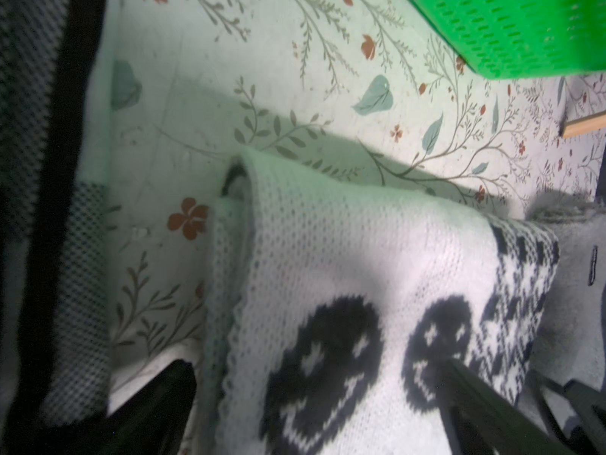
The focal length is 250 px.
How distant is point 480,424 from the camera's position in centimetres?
6.8

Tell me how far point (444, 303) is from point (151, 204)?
0.14 metres

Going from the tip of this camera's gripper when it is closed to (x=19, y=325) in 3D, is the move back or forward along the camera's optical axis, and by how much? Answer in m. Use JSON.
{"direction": "back", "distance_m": 0.017}

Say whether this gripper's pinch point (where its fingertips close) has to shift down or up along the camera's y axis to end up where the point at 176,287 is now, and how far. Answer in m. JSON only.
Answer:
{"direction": "up", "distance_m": 0.026}

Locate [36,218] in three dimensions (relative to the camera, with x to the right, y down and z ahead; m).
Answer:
(-0.076, -0.002, 0.076)

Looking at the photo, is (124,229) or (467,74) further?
(467,74)

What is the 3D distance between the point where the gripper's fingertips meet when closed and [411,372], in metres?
0.06

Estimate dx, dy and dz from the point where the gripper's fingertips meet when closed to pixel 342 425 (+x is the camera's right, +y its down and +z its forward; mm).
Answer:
(13, 25, 7)

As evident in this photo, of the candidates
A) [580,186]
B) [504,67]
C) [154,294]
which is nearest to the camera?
[154,294]

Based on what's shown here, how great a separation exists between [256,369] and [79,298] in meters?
0.06

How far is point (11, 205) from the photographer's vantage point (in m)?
0.07

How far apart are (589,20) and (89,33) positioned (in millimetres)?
202

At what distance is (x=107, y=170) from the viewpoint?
0.09 meters

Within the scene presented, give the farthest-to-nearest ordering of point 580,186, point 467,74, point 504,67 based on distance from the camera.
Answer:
point 580,186
point 467,74
point 504,67

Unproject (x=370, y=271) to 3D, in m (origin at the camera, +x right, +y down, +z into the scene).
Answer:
(0.026, 0.015, 0.095)

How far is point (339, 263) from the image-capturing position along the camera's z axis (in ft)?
0.29

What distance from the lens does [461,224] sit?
128mm

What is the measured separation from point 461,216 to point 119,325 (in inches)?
6.41

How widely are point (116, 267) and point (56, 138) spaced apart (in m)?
0.04

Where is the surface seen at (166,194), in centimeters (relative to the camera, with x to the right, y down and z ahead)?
(-5.3, -1.2, 10.2)

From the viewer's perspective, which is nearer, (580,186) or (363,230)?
(363,230)

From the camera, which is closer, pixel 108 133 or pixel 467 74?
pixel 108 133

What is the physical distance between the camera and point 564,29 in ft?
0.41

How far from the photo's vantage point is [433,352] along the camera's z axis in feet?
0.42

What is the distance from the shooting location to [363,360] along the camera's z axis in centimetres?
10.3

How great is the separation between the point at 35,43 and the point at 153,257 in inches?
2.63

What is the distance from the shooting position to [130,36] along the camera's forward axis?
0.296 feet
